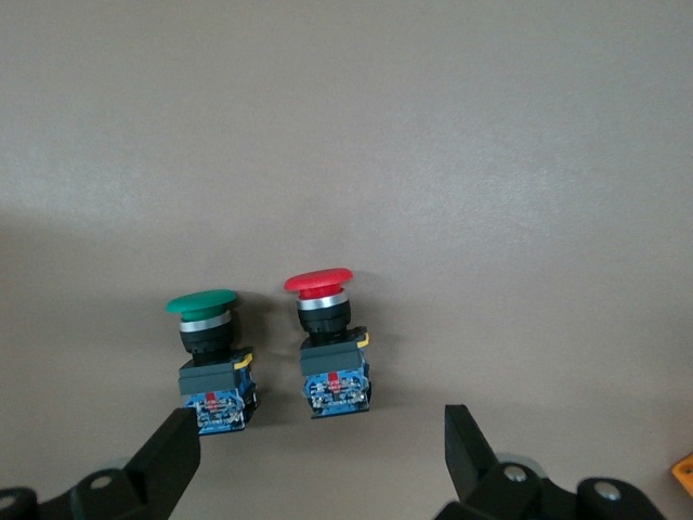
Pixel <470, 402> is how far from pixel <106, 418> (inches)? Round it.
9
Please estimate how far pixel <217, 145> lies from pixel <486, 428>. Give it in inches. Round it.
9
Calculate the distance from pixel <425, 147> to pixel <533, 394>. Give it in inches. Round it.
6
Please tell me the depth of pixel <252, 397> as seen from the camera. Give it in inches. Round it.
10
